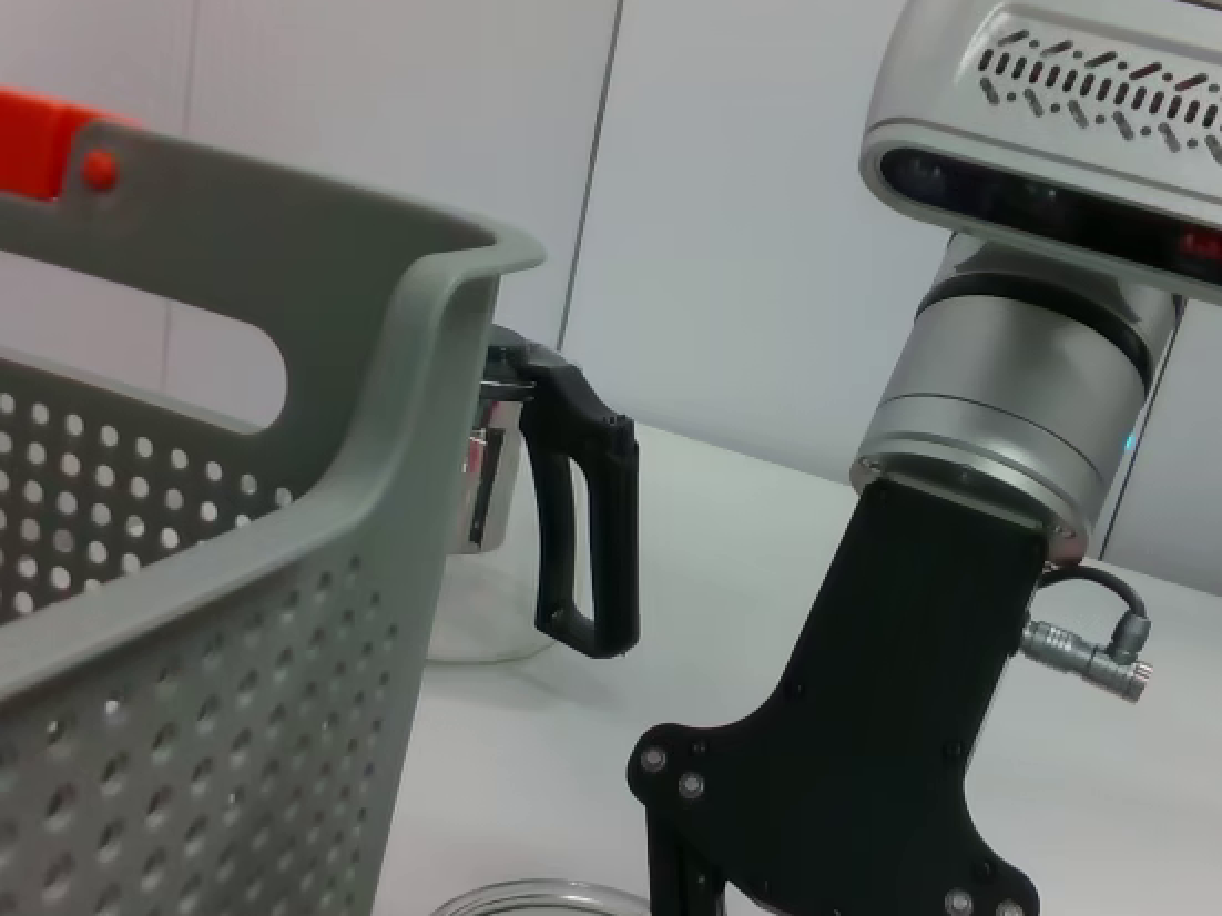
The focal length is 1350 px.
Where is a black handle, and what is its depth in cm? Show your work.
Pixel: (568, 429)
Edge pixels: (572, 366), (597, 657)
Size in the image = √((597 − 572)² + (657 − 366)²) = 292 px
True size ≈ 10.8 cm
Distance = focal length × true size / size in the image = 1350 × 10.8 / 292 = 49.9 cm
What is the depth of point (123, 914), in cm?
19.5
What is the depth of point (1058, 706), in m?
0.60
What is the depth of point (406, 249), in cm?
29.5
